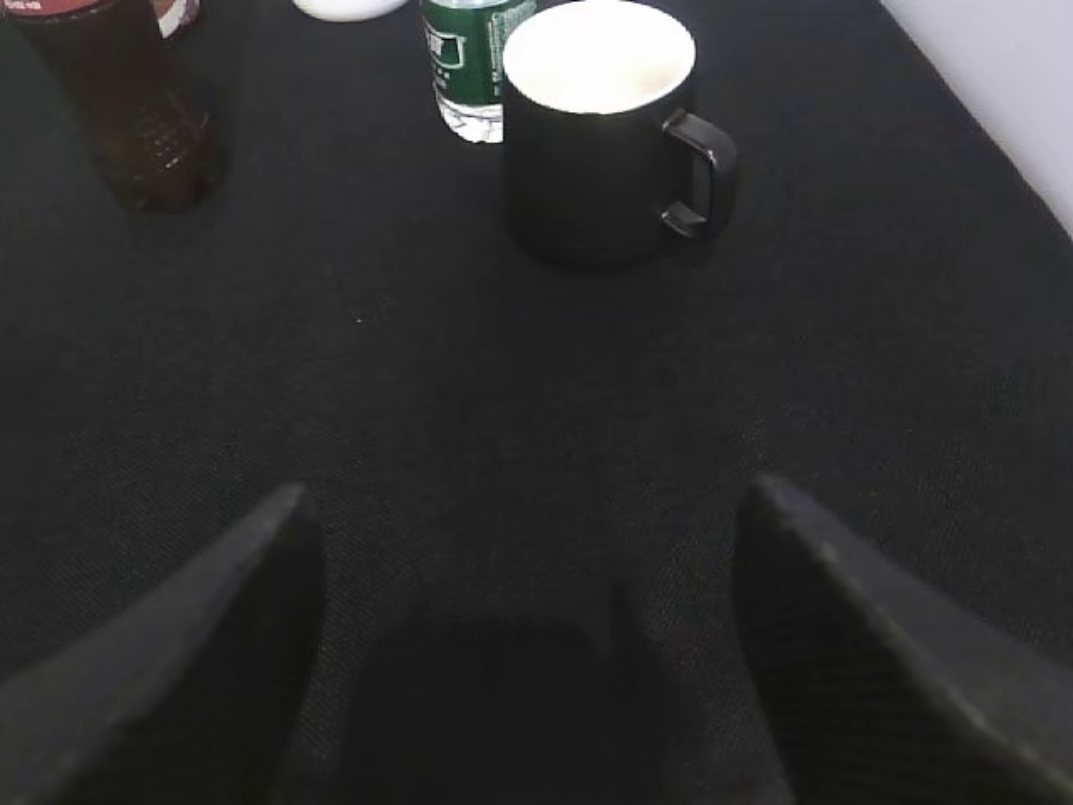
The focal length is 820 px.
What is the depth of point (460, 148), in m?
0.389
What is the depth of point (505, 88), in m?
0.303
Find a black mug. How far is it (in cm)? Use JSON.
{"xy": [604, 133], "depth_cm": 29.1}
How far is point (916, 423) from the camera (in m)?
0.286
